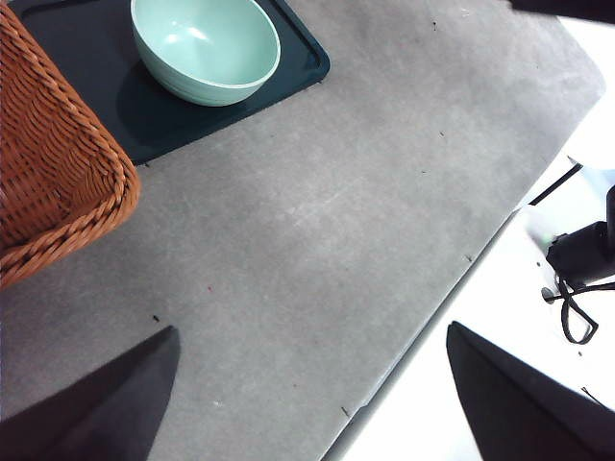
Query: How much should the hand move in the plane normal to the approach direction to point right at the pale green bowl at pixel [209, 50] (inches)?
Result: left 4 in, up 3 in
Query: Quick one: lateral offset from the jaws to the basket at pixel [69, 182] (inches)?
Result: left 6 in
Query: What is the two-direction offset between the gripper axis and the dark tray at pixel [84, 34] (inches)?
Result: left 8 in, up 4 in
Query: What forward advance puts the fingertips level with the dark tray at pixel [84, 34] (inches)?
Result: approximately 12 in
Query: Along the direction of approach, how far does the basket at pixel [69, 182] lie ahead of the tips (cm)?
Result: approximately 18 cm
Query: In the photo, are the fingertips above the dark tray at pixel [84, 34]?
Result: no
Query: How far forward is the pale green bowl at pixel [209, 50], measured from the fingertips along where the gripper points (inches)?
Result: approximately 13 in
